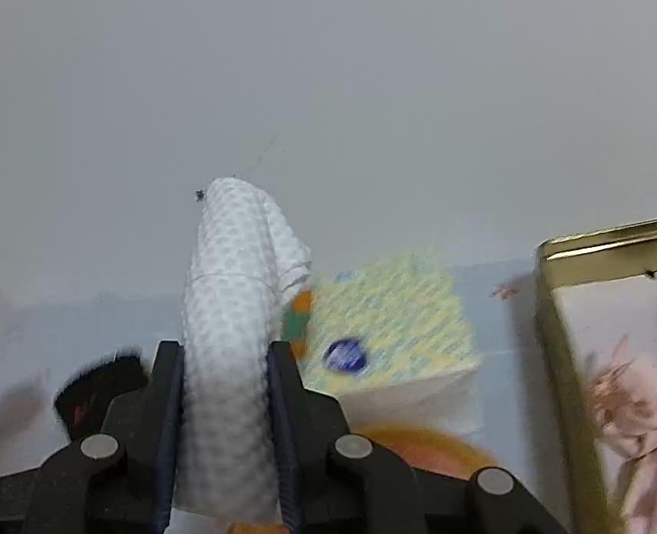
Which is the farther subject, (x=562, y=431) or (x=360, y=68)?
(x=360, y=68)

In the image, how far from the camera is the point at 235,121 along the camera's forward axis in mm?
352

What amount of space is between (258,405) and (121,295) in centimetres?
41.4

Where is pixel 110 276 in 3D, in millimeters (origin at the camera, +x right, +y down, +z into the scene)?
(-228, 13, 458)

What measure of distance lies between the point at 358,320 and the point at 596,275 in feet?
0.574

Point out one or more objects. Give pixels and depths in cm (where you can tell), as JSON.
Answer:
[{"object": "tissue pack", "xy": [392, 328], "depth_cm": 23.1}, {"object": "tin tray", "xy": [631, 243]}, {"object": "table", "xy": [61, 320], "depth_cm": 45.1}]

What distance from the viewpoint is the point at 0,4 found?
11.99 inches

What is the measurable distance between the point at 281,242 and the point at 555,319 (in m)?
0.147

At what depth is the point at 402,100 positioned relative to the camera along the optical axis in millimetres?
325

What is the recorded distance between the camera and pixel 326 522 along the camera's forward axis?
0.071m

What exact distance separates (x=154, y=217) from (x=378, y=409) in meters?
0.297

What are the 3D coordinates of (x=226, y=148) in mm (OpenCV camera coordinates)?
(-81, -96, 366)

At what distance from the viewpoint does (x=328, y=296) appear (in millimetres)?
277

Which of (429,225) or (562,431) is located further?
(429,225)

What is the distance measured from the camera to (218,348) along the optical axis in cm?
11.3

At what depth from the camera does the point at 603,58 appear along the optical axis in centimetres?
27.7

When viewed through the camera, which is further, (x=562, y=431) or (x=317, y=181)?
(x=317, y=181)

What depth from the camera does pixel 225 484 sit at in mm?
96
